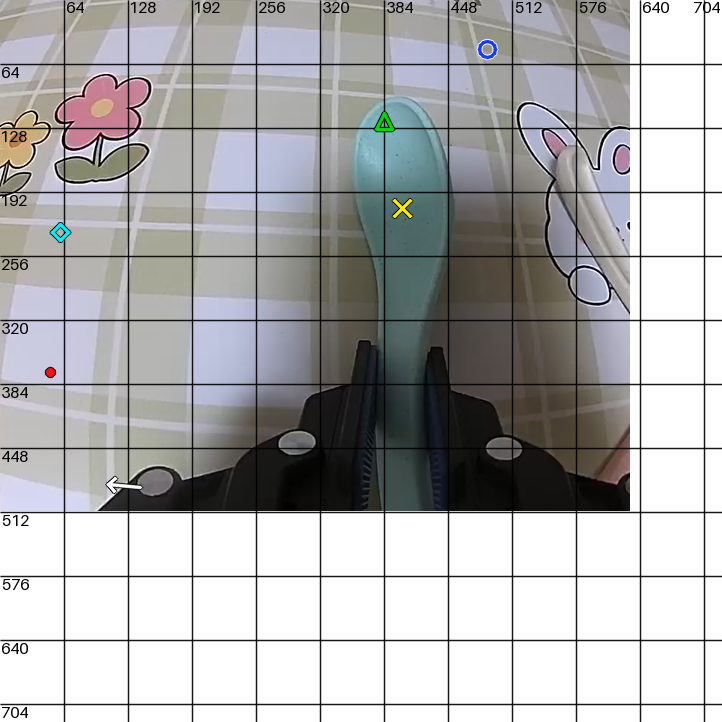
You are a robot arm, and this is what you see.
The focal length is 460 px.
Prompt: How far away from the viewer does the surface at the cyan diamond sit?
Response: 5.6 inches or so.

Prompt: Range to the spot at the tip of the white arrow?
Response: Somewhere near 4.4 inches.

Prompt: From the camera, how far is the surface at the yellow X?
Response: That's 5.1 inches.

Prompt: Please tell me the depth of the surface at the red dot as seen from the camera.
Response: It's about 4.8 inches away.

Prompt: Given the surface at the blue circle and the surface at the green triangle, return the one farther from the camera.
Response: It's the surface at the blue circle.

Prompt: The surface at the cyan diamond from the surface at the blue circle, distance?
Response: Looks like 7.8 inches.

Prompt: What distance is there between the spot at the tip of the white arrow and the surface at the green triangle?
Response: About 5.4 inches, straight-line.

